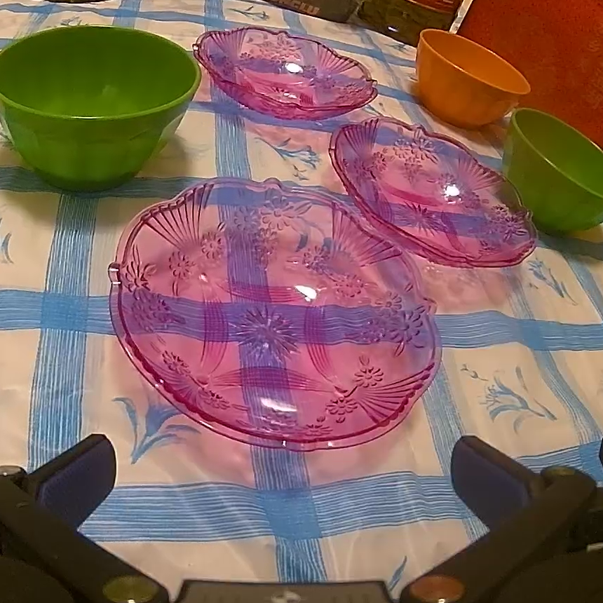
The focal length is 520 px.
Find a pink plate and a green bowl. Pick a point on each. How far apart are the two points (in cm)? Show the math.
Pink plate: at (272, 316), depth ≈ 31.3 cm
Green bowl: at (85, 101), depth ≈ 36.6 cm
Offset in the image plane ≈ 22.5 cm
Depth offset = 36.6 − 31.3 = 5.3 cm
Total distance = √(offset in the image plane² + depth offset²) = √(22.5² + 5.3²) = 23.1 cm
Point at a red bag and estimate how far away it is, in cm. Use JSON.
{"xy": [592, 38], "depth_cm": 53.8}
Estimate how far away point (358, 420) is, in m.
0.25
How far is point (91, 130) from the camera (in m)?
0.28
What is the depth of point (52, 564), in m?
0.06
